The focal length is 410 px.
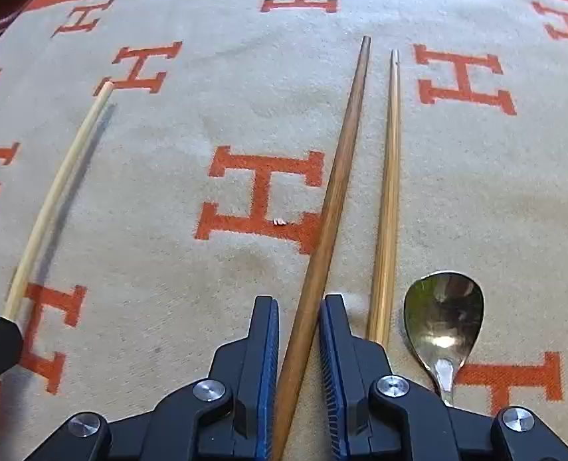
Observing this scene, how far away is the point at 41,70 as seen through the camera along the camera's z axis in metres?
0.232

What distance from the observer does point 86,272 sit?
0.151 meters

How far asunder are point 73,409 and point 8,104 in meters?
0.209

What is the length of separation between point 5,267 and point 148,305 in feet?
0.274

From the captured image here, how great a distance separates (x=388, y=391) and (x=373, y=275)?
0.192 ft

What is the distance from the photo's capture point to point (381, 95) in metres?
0.172

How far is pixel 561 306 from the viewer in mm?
117

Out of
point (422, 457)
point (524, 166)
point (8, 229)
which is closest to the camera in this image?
point (422, 457)

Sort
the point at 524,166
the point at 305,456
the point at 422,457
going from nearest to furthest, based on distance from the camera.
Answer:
the point at 422,457, the point at 305,456, the point at 524,166

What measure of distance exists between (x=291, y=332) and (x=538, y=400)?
85 mm

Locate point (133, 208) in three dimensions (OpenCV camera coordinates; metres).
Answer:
(-0.063, -0.009, 0.162)

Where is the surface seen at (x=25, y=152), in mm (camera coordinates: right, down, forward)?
(-145, -42, 193)

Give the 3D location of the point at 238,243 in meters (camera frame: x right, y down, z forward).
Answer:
(-0.017, 0.005, 0.147)

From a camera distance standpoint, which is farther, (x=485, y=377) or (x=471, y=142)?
(x=471, y=142)

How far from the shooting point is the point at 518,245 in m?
0.130

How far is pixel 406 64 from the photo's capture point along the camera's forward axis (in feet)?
0.590

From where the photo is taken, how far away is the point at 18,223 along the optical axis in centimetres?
16.9

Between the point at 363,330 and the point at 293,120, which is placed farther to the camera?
the point at 293,120

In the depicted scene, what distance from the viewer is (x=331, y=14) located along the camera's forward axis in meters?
0.207

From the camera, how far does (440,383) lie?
0.366 feet

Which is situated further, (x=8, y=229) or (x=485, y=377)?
(x=8, y=229)

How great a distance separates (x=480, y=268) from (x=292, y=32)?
15.6cm

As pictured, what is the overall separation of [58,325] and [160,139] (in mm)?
94
